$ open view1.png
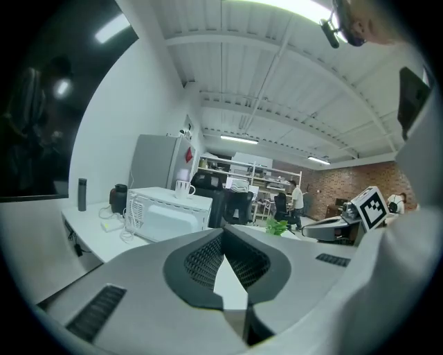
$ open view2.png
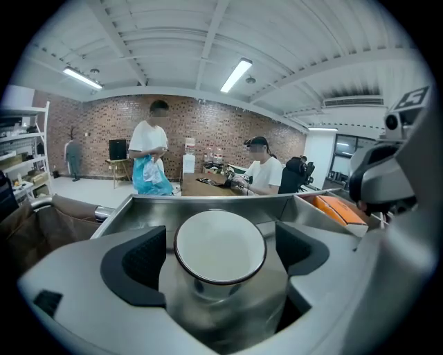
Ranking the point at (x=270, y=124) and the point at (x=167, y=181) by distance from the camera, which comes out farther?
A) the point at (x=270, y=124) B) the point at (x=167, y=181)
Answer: A) the point at (x=270, y=124)
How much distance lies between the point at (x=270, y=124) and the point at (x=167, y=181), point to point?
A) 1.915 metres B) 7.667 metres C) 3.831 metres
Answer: C) 3.831 metres
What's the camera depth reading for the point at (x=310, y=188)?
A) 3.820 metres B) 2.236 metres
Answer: A) 3.820 metres
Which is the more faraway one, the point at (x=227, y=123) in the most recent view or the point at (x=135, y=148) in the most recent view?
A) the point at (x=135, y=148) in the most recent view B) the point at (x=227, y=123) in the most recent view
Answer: B) the point at (x=227, y=123) in the most recent view
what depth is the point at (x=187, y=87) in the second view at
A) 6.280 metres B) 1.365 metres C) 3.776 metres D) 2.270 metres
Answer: D) 2.270 metres
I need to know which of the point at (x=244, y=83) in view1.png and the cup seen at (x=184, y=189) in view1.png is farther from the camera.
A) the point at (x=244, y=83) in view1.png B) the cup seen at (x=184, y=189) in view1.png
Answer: A) the point at (x=244, y=83) in view1.png
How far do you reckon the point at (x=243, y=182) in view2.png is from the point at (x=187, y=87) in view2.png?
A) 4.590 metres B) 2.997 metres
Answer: B) 2.997 metres
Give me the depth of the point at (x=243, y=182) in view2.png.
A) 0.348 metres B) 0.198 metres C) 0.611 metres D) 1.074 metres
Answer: D) 1.074 metres
